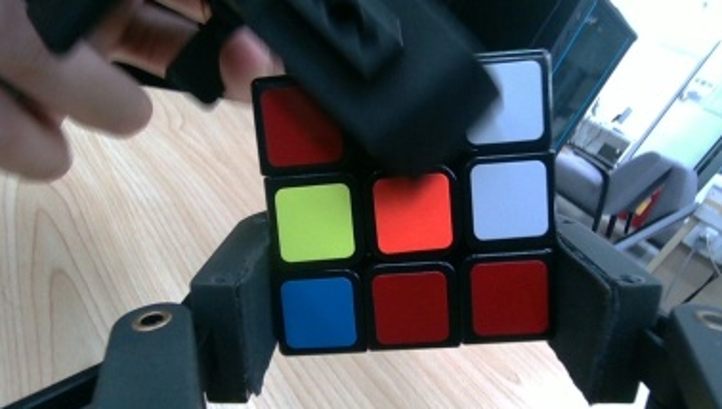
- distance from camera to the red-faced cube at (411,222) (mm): 78
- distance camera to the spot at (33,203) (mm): 232
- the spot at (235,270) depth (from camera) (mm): 71
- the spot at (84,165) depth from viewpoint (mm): 280
